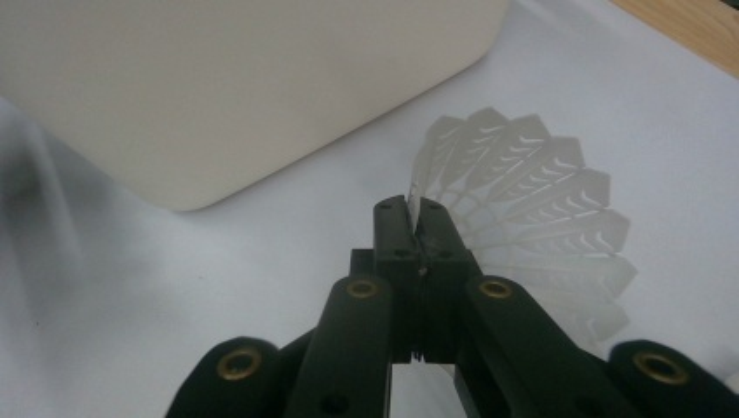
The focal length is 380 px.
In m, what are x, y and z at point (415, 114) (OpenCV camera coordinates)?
(0.030, -0.060, 0.240)

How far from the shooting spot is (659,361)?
0.057 metres

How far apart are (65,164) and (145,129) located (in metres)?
0.135

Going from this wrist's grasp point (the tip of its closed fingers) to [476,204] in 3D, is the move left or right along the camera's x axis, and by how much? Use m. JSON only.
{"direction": "right", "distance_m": 0.042}

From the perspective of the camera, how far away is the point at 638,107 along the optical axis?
0.777ft

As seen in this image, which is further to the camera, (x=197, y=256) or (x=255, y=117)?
(x=197, y=256)

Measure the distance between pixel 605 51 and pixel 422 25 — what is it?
6.20 inches

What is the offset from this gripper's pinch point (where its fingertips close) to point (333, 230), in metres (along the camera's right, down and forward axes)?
(-0.028, 0.006, 0.095)

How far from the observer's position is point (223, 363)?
0.189 feet

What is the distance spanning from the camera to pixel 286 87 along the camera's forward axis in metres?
0.166

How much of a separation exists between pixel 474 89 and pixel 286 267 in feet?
0.538

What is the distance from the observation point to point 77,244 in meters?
0.208

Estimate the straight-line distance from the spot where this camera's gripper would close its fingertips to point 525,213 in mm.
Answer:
90

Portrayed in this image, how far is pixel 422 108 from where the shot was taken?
0.794 ft

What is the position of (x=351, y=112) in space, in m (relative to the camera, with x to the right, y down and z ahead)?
(-0.009, -0.052, 0.207)

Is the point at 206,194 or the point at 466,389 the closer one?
the point at 466,389

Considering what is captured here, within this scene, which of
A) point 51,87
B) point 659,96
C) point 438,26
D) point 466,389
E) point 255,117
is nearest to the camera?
point 466,389

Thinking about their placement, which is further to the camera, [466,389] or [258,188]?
[258,188]

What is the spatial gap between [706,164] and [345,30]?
21.8 centimetres

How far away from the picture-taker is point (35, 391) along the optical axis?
176 millimetres

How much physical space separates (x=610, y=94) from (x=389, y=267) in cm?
23.7

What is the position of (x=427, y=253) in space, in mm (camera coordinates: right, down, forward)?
(13, 10, 83)

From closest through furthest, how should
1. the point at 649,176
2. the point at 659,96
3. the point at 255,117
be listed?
the point at 255,117 → the point at 649,176 → the point at 659,96

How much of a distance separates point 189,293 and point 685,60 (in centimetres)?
34.1

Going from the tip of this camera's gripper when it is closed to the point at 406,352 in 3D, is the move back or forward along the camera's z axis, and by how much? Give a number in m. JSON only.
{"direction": "back", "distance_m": 0.032}

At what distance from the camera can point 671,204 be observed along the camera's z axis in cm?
20.7

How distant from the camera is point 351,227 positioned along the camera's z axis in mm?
208
